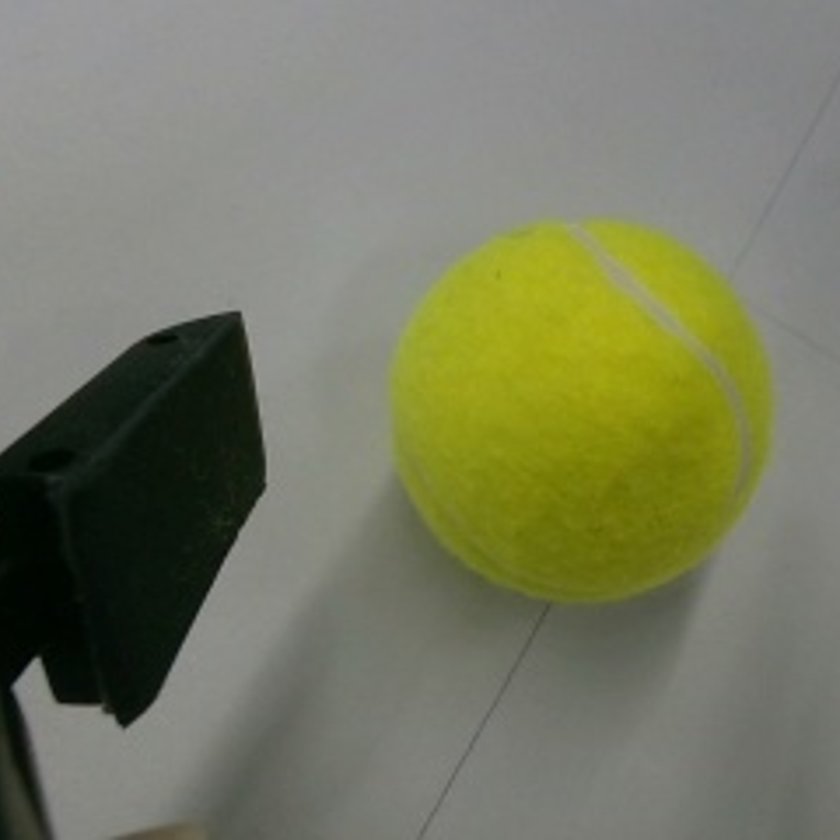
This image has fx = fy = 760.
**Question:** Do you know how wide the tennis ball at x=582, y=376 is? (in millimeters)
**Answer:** 60

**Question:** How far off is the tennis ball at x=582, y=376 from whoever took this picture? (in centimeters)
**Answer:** 10.5

